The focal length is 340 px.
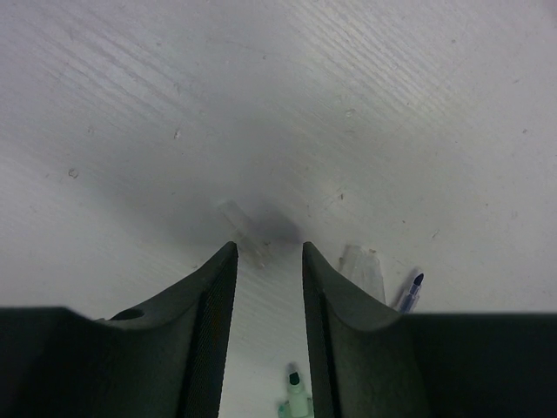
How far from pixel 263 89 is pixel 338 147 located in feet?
0.123

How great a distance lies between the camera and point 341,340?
0.061 meters

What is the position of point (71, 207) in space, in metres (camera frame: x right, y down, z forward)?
(-0.090, -0.002, 0.143)

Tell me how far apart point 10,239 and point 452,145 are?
0.194 m

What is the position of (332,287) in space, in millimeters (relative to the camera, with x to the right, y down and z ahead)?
(13, 20, 90)

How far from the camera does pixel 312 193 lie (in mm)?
145

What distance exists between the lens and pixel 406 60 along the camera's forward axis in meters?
0.124

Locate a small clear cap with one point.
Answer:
(244,229)

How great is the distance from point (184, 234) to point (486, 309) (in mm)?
160

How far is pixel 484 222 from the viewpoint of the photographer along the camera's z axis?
0.155m

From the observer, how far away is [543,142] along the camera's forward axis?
0.140 metres

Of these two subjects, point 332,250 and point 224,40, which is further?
point 332,250

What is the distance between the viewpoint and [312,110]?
0.130 m

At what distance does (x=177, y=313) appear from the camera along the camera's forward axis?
7.3 centimetres

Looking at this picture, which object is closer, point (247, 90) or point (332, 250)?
point (247, 90)

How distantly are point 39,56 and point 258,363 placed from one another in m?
0.171

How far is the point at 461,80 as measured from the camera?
12.8cm
